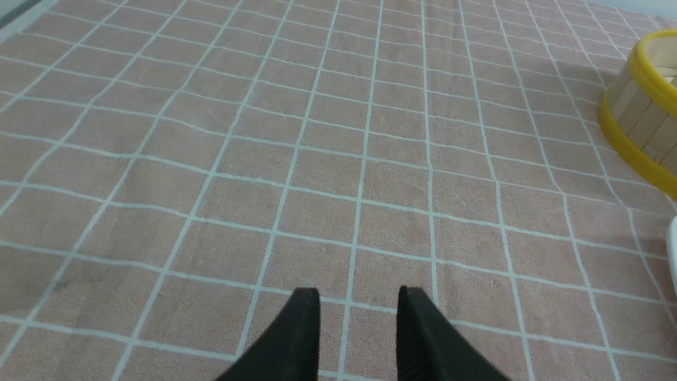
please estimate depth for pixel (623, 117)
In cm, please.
41.5
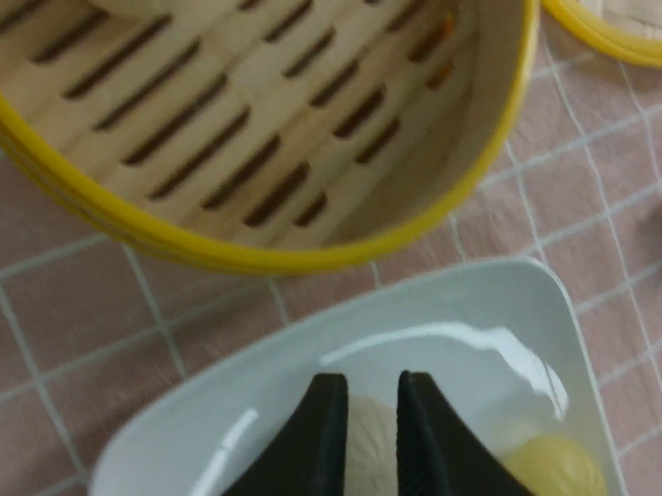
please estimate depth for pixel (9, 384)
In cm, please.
23.1
